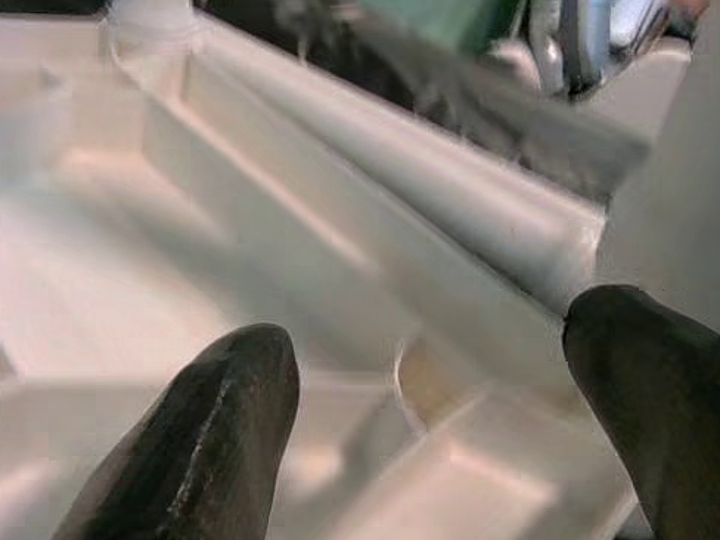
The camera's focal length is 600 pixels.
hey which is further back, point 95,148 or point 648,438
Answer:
Point 95,148.
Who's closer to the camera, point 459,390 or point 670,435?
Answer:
Point 670,435.
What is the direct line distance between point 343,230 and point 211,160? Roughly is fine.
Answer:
63 millimeters.
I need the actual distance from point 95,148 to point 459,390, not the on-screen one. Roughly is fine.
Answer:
177 millimeters.
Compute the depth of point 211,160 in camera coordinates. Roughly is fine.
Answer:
235 millimeters.
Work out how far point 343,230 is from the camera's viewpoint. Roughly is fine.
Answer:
213 millimeters.
